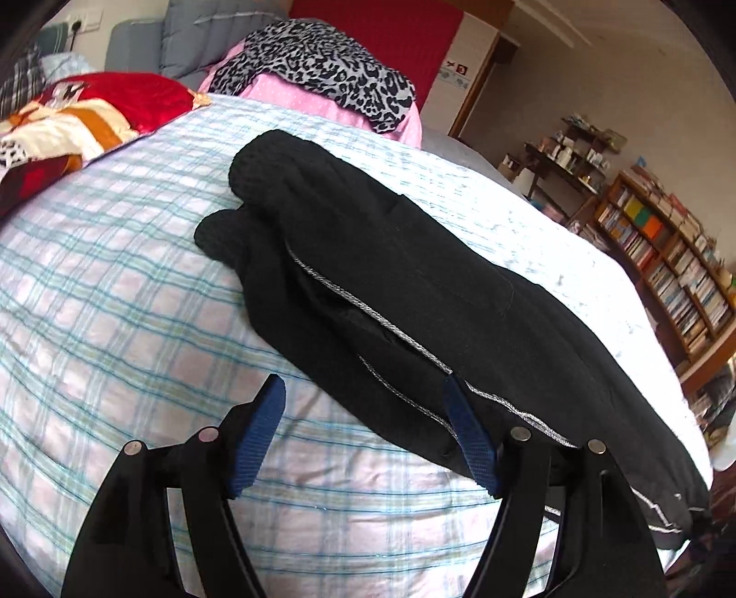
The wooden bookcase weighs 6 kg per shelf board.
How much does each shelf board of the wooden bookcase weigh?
Each shelf board weighs 6 kg.
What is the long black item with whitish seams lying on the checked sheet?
A pair of trousers
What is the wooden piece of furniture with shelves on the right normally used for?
Storing books
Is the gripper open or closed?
The gripper is open.
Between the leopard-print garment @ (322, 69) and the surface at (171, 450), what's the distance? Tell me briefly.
The leopard-print garment @ (322, 69) and the surface at (171, 450) sit about 92.0 cm from each other.
